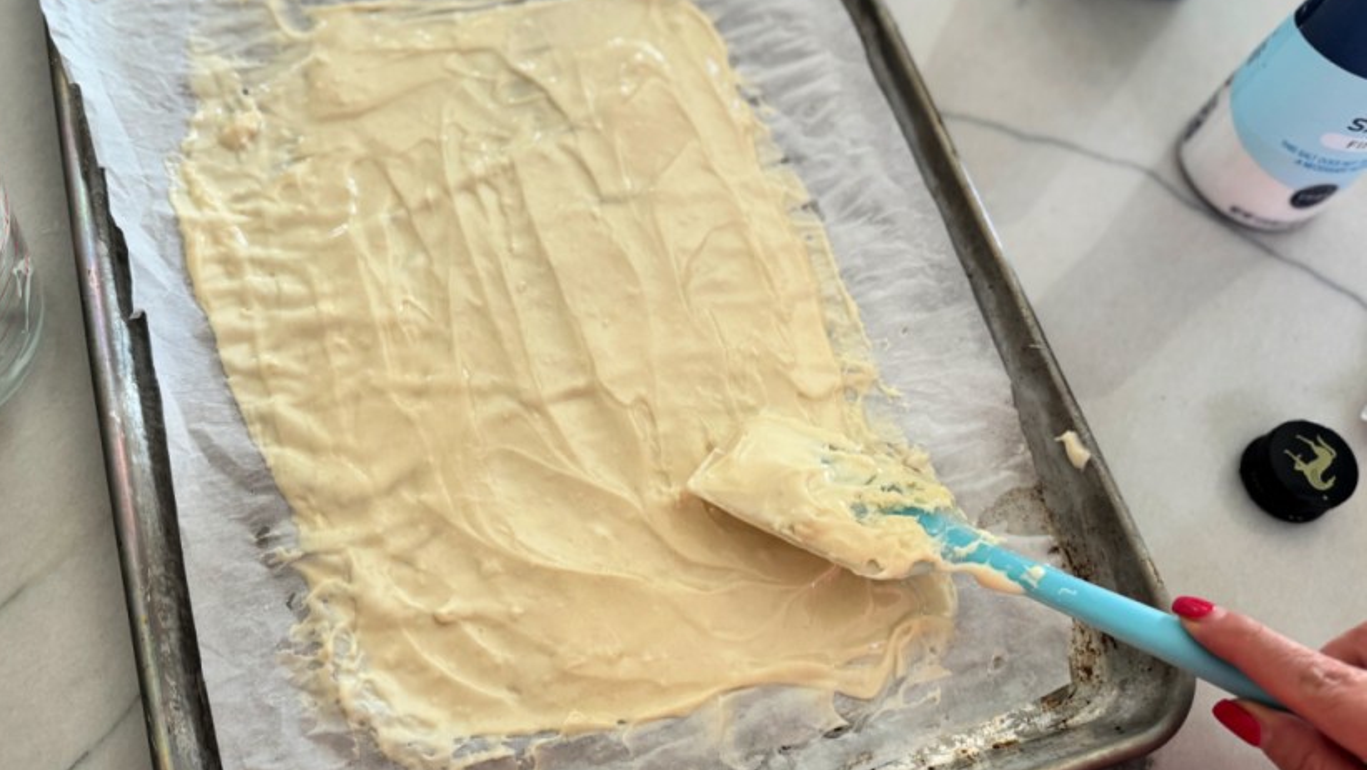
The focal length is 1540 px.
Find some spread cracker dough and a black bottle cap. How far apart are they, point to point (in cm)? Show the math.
Spread cracker dough: at (526, 364), depth ~ 56.0 cm
Black bottle cap: at (1299, 470), depth ~ 56.3 cm
Gap in the image plane ~ 28.5 cm
Depth gap = 56.3 - 56.0 = 0.3 cm
Total distance = sqrt(gap in the image plane**2 + depth gap**2) = sqrt(28.5**2 + 0.3**2) = 28.5 cm
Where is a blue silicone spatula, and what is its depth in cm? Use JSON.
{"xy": [918, 532], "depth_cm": 50.9}
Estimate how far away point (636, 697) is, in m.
0.510
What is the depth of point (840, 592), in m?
0.527
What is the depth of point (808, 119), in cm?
61.5
